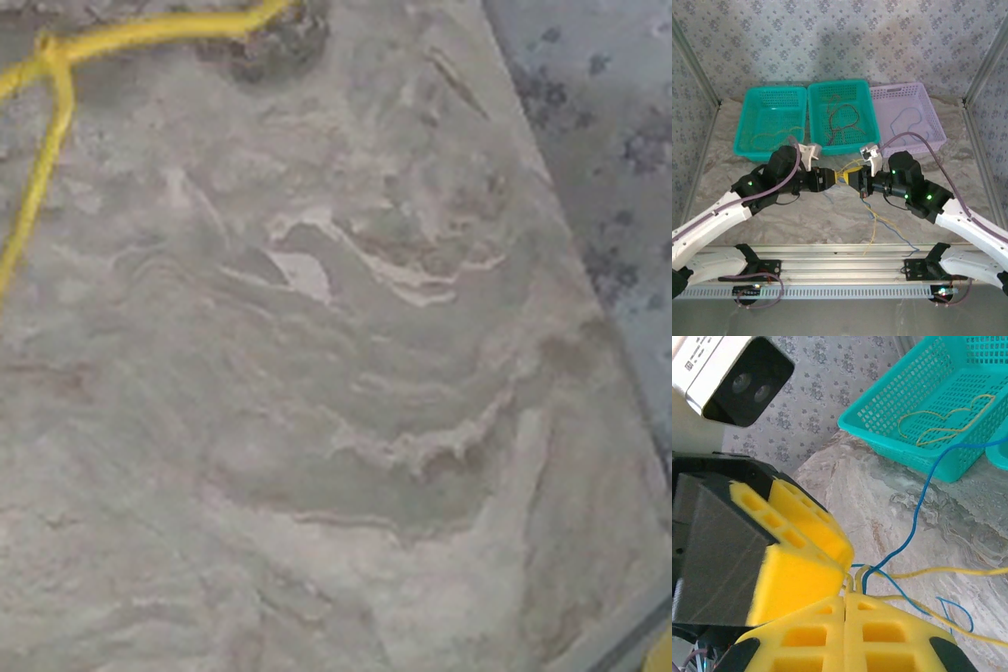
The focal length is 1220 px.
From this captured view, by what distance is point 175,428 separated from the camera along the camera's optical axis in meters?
0.43

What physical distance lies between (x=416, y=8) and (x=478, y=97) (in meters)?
0.06

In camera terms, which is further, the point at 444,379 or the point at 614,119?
the point at 614,119

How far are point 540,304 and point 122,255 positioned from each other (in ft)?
0.89

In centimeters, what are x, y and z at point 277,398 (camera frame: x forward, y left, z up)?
(47.2, 2.4, -2.4)

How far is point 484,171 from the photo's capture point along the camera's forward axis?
63.7 centimetres

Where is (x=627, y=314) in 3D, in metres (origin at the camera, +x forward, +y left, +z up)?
(0.761, -0.171, 0.012)

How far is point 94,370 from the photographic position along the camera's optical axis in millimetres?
407

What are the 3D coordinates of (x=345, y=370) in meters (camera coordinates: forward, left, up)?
(0.507, -0.003, -0.014)

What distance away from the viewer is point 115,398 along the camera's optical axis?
1.347 feet

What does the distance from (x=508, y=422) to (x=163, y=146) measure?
22.1 cm

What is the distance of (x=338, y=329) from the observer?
0.51m

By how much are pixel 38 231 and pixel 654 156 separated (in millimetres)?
434

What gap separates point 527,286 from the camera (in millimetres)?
636

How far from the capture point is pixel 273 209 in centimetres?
50.4

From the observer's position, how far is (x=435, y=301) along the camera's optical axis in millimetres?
569

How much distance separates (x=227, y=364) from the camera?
45.6cm

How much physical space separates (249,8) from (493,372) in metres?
0.20

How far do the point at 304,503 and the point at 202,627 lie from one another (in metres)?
0.07
